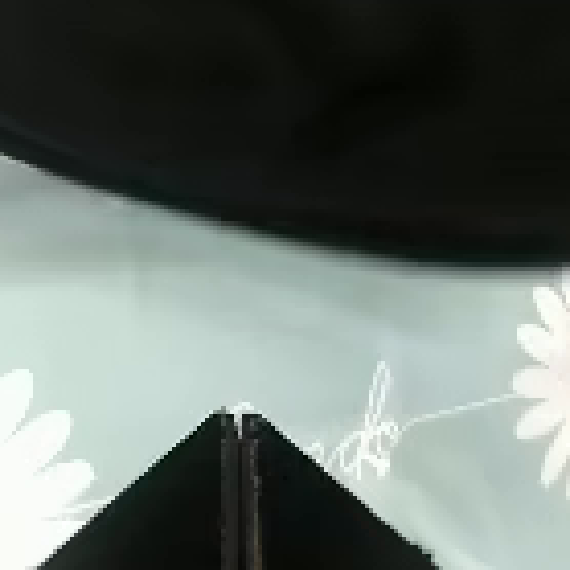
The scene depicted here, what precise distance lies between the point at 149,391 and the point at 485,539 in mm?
177

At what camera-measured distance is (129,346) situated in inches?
13.02

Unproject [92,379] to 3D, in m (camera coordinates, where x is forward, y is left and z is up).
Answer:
(0.323, 0.064, -0.031)

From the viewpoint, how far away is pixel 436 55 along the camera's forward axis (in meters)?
0.404

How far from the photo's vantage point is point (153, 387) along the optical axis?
1.102 ft

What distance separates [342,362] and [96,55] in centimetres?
14.7

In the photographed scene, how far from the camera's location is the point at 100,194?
324 mm

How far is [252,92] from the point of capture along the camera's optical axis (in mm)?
357

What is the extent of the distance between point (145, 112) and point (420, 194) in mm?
124

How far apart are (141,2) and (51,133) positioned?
56 mm

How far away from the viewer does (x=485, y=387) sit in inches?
16.65

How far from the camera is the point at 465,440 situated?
1.372 ft

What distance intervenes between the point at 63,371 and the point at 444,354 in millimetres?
166

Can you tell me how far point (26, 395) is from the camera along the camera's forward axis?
0.311 metres

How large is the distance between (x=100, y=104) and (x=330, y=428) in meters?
0.149

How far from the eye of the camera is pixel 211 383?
34.9 cm

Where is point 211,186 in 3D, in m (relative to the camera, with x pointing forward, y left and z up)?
(0.347, 0.026, 0.035)

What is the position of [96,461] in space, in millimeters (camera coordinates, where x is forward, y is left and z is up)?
(325, 63, -59)
